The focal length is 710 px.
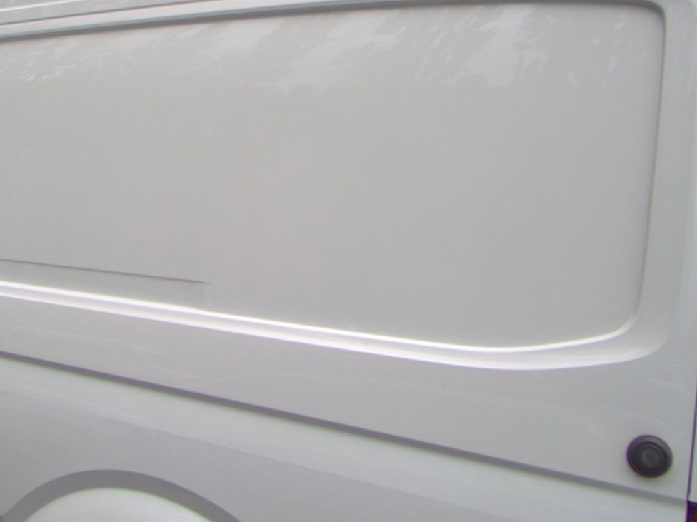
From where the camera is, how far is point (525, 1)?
3.78ft

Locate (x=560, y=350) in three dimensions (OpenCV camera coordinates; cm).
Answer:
(37, 15, 130)

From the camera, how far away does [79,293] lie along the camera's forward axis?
1.61 m

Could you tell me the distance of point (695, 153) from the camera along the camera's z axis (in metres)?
1.31

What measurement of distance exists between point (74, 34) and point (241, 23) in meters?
0.62

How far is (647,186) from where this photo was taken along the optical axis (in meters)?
1.11

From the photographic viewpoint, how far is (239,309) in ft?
5.15

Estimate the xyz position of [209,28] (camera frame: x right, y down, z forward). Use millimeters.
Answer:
(-302, -482, 1515)

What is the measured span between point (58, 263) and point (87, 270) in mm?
101

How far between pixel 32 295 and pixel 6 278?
252 millimetres

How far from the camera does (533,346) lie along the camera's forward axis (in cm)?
133

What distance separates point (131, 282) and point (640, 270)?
3.09ft

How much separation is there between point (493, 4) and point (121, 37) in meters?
0.92

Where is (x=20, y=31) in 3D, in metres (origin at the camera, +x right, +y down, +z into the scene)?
(-0.95, -0.64, 1.95)

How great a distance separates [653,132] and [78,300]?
134 centimetres

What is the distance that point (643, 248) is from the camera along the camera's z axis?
3.67ft

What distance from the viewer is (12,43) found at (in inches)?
78.2

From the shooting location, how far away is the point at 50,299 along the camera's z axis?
1.78m
